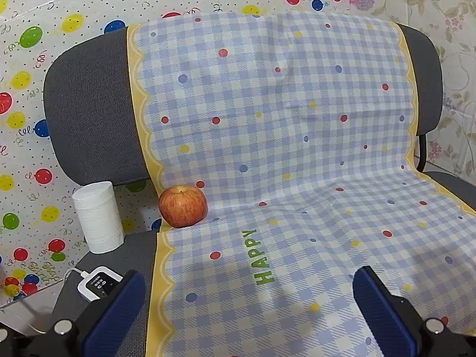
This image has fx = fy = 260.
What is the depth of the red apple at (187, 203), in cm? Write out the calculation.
Real size ≈ 7.9 cm
Edge pixels: (161, 213), (205, 198)
Size in the image = √((205 - 161)² + (213 - 198)²) = 46 px
Distance from the camera = focal length × real size / size in the image = 260 × 7.9 / 46 = 44.7 cm
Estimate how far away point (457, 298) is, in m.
0.240
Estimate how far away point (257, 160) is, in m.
0.457
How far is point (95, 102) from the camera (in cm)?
35.4
